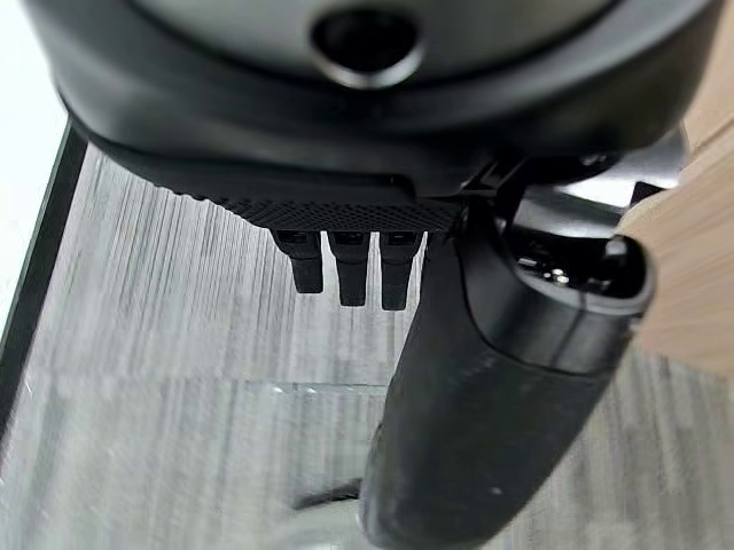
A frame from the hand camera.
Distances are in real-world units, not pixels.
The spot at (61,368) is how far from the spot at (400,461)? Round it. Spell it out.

sixty-eight centimetres

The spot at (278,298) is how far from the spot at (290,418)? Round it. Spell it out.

nineteen centimetres

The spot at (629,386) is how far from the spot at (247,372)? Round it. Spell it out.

sixty-two centimetres

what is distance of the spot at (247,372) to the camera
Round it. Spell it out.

fifty-six centimetres

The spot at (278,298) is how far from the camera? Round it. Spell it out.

fifty-nine centimetres

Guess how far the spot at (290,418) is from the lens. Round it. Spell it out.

fifty-four centimetres

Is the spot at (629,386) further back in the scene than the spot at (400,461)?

yes

